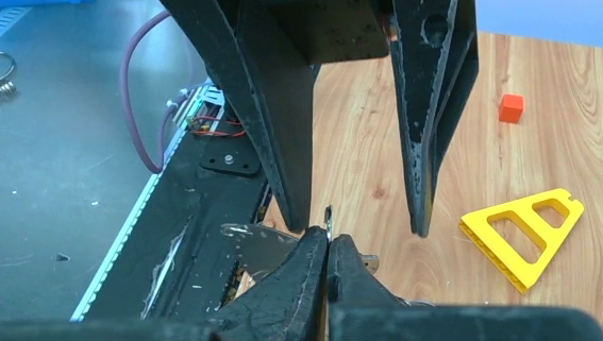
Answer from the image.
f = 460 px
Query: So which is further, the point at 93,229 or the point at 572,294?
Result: The point at 93,229 is further.
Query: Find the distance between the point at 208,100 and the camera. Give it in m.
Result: 0.615 m, roughly.
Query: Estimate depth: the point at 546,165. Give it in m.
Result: Maybe 0.517 m.
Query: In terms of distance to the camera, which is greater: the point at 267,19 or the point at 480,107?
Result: The point at 480,107 is the more distant one.
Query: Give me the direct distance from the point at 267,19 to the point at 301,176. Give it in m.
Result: They're about 0.063 m apart.
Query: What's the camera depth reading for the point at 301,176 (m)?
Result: That's 0.192 m.
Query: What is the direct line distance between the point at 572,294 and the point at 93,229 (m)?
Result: Just about 0.490 m.
